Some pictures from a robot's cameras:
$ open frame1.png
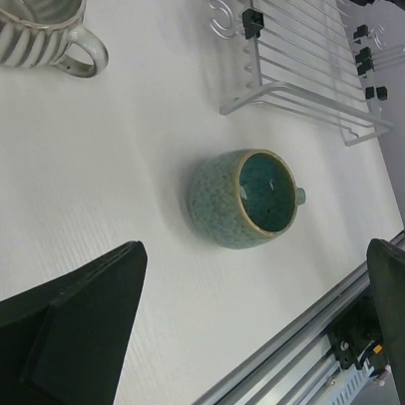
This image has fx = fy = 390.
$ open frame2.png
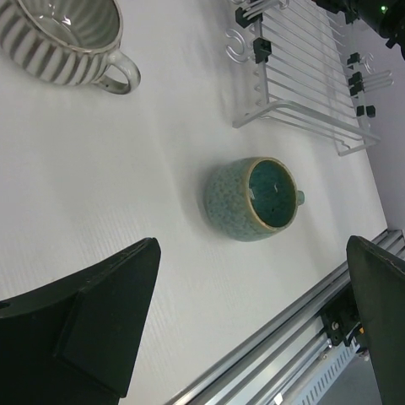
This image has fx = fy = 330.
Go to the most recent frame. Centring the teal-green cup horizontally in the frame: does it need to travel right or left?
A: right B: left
B
